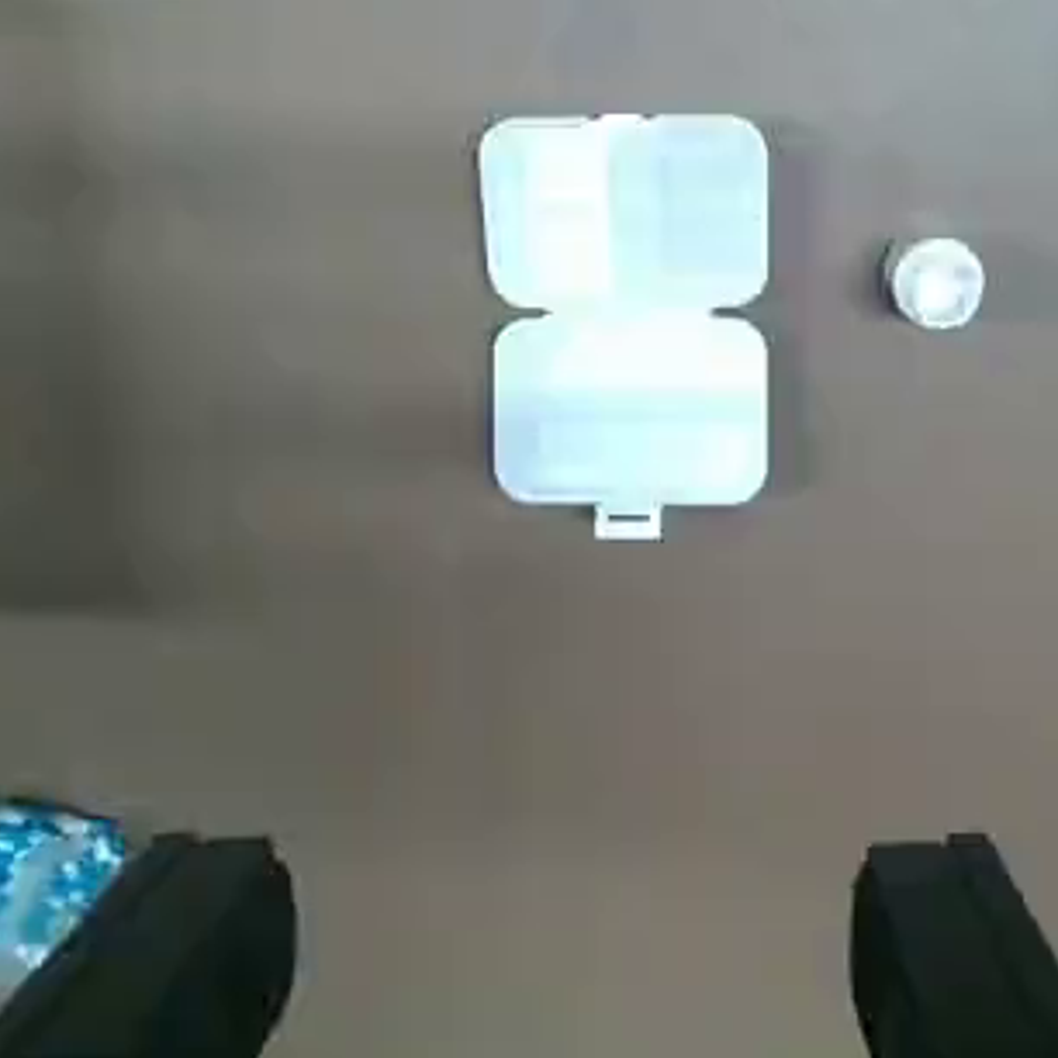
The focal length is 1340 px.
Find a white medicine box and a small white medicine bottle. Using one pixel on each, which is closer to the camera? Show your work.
White medicine box: pixel (620, 316), depth ≈ 53.3 cm
Small white medicine bottle: pixel (938, 288), depth ≈ 48.4 cm
Comparison: 48.4 < 53.3
Answer: small white medicine bottle
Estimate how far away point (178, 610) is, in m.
0.598
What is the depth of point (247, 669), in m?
0.604
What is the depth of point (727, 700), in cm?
59.4
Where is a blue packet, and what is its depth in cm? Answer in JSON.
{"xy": [25, 879], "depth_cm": 60.8}
